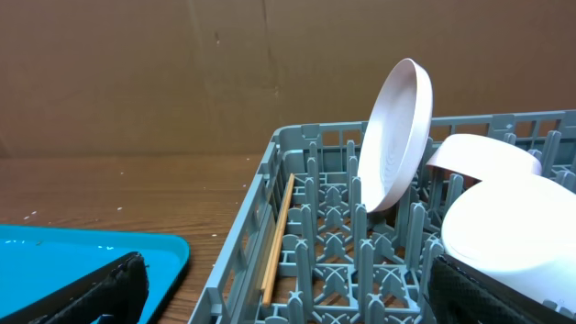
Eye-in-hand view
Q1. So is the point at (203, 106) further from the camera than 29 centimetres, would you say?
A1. yes

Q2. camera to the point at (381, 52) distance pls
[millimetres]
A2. around 534 millimetres

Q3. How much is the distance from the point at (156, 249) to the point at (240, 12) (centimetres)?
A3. around 42.7 centimetres

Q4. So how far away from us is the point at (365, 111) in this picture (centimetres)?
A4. around 58.5 centimetres

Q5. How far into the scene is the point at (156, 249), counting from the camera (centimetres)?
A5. around 39.4 centimetres

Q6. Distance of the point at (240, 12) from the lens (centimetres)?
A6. around 54.2 centimetres

